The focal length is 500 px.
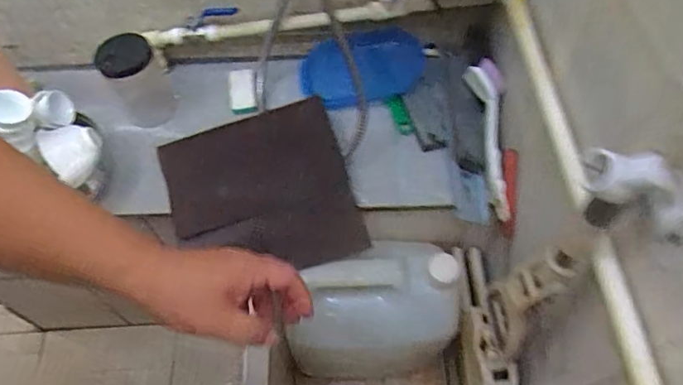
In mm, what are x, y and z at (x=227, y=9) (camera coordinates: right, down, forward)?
(-174, -281, 784)

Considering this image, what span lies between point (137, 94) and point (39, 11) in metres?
0.18

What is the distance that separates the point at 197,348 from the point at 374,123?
67.4 cm

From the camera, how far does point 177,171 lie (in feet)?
2.54

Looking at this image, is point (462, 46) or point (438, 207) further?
point (462, 46)

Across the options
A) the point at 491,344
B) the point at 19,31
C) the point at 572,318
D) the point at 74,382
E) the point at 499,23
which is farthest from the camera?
the point at 74,382

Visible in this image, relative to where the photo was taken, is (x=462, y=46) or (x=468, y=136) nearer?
(x=468, y=136)

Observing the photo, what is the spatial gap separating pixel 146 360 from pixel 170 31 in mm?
721

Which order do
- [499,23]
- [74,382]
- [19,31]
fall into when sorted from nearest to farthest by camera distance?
[499,23], [19,31], [74,382]

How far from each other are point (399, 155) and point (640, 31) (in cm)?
37.4

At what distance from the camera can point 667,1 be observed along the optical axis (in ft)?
1.57

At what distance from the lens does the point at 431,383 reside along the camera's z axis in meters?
0.90

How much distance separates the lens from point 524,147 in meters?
0.68

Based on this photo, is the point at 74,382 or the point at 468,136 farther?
the point at 74,382

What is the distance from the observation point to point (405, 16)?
788 mm

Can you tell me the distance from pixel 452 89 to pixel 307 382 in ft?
1.84

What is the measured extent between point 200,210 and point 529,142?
1.588 ft

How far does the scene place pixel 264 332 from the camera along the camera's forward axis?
1.393ft

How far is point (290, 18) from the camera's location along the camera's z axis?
783 mm

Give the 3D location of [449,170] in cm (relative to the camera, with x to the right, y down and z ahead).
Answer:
(16.2, -3.3, 74.2)

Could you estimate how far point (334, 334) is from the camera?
2.538 ft

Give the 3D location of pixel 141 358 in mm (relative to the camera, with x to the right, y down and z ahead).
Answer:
(-443, 369, 1126)

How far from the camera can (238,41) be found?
0.81 meters
